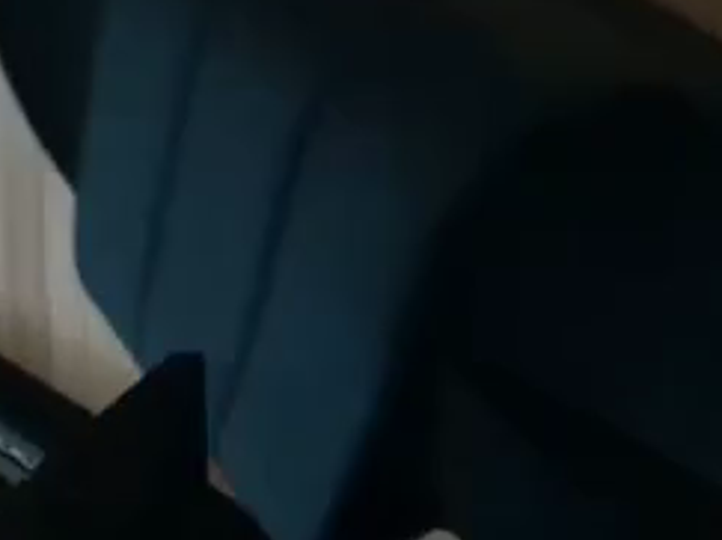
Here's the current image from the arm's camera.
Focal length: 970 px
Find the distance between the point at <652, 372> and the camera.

133 mm

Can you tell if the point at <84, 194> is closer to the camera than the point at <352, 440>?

No

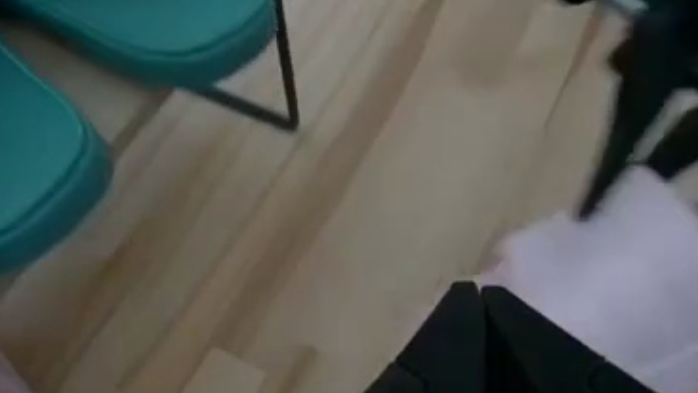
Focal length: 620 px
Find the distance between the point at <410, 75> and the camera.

500 mm

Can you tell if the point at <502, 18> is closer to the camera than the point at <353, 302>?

No

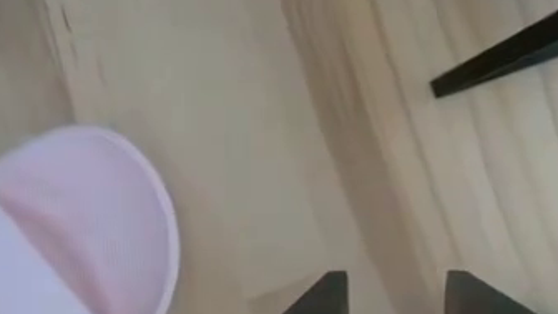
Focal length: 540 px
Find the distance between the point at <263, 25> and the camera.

285 mm

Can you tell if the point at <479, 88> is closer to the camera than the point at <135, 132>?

No

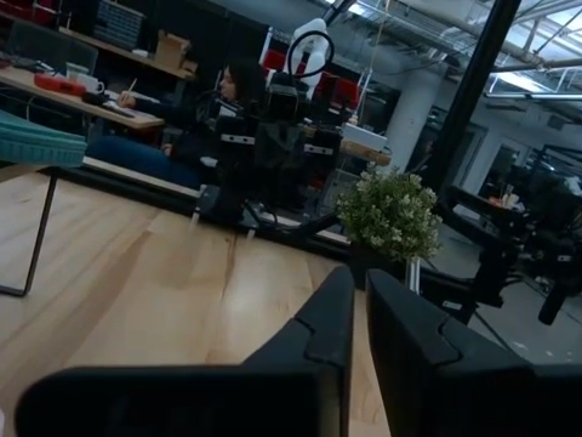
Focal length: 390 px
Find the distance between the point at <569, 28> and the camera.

4086 mm

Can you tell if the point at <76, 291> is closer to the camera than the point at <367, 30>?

Yes

